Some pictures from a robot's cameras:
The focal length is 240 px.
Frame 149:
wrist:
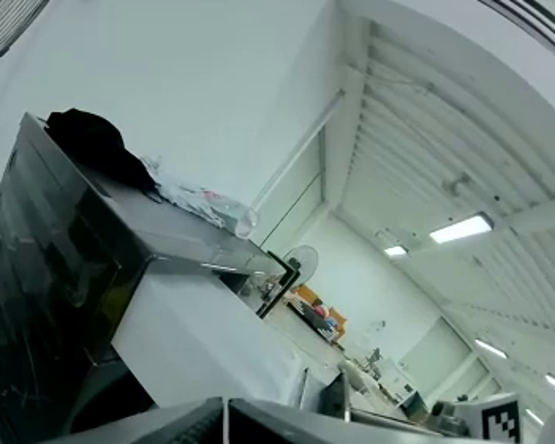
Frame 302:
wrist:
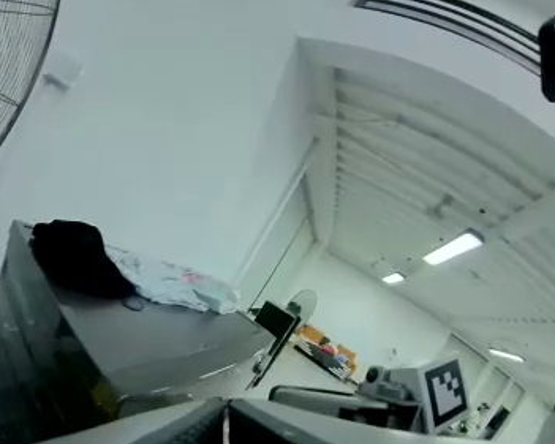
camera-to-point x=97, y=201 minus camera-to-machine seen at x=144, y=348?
Roughly 517mm.

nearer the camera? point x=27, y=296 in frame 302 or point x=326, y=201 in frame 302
Point x=27, y=296 in frame 302.

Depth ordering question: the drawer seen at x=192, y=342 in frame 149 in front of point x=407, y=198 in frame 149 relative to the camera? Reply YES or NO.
YES.

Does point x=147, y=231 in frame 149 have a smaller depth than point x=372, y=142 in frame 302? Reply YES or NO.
YES.

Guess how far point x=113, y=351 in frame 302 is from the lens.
Roughly 199mm.

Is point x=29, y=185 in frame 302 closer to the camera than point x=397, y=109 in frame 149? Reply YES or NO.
YES.

